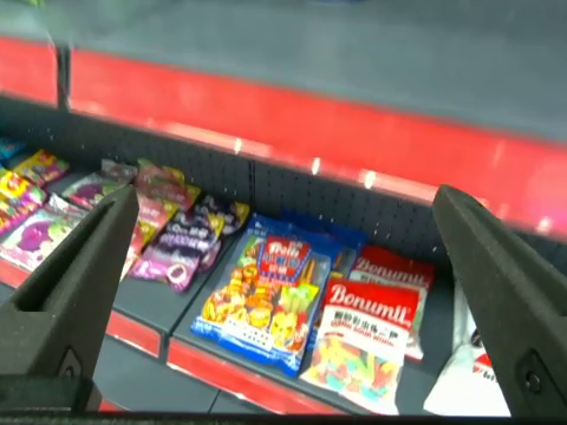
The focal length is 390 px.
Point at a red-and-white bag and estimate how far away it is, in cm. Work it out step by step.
Position in the image: (369, 312)
Edge pixels: (348, 398), (370, 285)
Span in pixels = sqrt((370 - 348)**2 + (398 - 285)**2) = 115 px
True span ~ 16.1 cm
Distance from the camera = focal length * true span / span in pixels = 390 * 16.1 / 115 = 54.6 cm
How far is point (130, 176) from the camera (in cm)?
82.8
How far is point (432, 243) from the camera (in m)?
0.64
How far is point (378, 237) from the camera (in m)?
0.68
